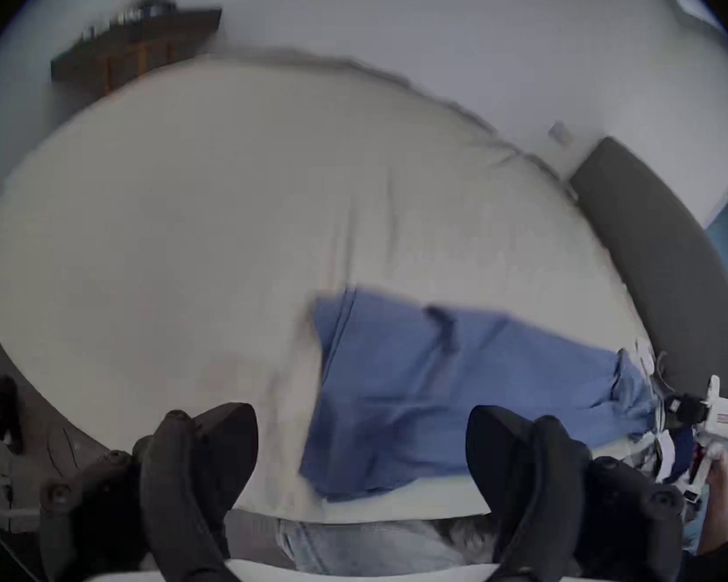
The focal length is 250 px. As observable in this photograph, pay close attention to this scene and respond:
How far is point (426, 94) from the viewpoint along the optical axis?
0.98 m

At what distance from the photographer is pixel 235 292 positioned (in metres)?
0.20

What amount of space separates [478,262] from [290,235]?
0.24 meters

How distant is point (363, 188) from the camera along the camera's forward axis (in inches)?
12.43

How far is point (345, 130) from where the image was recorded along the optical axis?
405mm

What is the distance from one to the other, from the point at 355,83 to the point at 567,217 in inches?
35.66

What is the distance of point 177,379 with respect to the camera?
15.4 centimetres

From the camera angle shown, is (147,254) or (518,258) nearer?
(147,254)

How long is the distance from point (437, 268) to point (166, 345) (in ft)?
0.93

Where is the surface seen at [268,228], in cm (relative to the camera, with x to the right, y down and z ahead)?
(-9.5, -6.3, 23.5)

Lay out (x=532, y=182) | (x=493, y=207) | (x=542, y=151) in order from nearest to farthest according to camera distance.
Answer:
(x=493, y=207)
(x=532, y=182)
(x=542, y=151)

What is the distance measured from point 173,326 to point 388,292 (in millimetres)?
198

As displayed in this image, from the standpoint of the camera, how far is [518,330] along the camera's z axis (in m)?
0.28

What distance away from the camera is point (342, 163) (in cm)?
33.5

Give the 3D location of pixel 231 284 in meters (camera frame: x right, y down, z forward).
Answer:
(-0.115, -0.006, 0.200)

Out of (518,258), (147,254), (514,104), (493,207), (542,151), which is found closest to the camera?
(147,254)

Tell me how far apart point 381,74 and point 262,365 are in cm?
138.9

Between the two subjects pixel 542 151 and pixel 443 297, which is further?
pixel 542 151

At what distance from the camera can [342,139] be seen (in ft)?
1.24

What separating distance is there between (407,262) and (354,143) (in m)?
0.26

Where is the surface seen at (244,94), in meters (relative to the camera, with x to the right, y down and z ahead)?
(-0.261, -0.433, 0.398)

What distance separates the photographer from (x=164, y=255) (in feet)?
0.61

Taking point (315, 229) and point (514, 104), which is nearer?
point (315, 229)
